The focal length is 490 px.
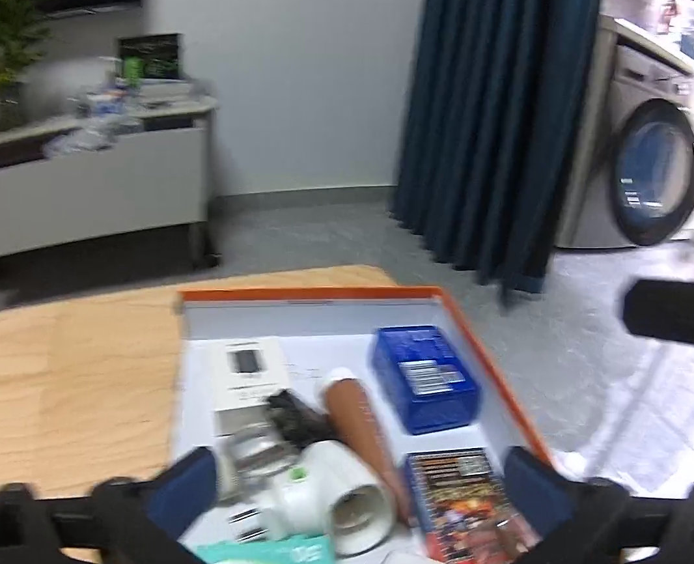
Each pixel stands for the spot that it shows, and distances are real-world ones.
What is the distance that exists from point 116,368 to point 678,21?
2.941 meters

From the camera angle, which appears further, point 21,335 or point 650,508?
point 21,335

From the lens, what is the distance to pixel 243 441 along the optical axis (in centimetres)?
28.2

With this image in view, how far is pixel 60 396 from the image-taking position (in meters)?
0.328

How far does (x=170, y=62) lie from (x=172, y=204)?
48.5 cm

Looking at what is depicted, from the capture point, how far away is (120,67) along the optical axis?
120.1 cm

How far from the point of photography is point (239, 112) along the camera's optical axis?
1.509 metres

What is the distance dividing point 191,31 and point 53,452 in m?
1.382

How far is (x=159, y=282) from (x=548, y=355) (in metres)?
1.025

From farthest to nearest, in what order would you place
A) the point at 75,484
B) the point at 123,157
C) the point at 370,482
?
the point at 123,157
the point at 75,484
the point at 370,482

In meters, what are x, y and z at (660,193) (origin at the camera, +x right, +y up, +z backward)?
(1.138, 0.359, -1.495)

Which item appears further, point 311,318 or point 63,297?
point 63,297

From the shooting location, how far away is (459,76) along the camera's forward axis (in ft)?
4.265

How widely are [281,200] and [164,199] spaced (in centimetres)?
68.4

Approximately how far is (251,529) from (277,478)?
3.4 centimetres

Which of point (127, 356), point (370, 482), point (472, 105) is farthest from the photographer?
point (472, 105)

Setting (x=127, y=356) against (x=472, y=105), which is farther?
(x=472, y=105)

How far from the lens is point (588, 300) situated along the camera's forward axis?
1401 millimetres

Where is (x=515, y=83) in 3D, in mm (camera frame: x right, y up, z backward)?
(426, 524, -1132)

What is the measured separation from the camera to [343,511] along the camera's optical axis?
24.2 centimetres

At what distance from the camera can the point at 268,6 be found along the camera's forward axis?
1.342 meters

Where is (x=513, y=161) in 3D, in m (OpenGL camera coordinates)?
(0.433, 0.327, -1.203)

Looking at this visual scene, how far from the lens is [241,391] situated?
1.039ft
